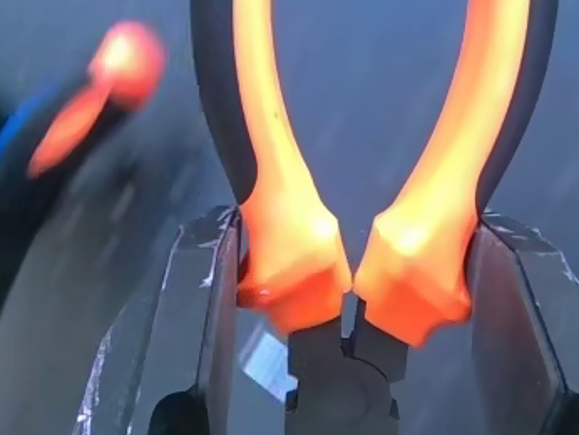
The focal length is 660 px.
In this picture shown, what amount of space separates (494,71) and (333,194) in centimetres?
12.3

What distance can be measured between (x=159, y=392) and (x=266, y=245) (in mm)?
44

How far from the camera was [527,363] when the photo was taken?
0.100 m

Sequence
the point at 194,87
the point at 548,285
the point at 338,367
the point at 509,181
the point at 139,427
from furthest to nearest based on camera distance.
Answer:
1. the point at 194,87
2. the point at 509,181
3. the point at 338,367
4. the point at 548,285
5. the point at 139,427

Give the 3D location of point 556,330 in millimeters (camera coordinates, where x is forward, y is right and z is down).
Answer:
(98, 39, 17)

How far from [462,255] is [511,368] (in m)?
0.024

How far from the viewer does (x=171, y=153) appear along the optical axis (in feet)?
0.870

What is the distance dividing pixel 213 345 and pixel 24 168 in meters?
0.141

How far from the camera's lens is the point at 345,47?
21.7 cm

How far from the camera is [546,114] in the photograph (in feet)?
0.622

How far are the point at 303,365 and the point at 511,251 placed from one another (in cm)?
4.7

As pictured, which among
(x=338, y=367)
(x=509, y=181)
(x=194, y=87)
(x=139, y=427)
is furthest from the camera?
(x=194, y=87)

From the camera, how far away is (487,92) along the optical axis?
0.371ft

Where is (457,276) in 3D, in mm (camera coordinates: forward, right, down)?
(124, 31, 11)

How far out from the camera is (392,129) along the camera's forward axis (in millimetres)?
215

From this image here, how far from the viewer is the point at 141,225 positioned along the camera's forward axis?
0.282 m

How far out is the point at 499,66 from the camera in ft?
0.365

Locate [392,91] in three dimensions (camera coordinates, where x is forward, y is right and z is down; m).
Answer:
(0.212, 0.033, -0.041)

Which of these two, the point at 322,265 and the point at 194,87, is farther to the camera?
the point at 194,87

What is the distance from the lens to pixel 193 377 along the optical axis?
89 mm

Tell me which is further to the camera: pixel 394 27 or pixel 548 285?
pixel 394 27

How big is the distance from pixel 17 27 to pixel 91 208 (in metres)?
0.088
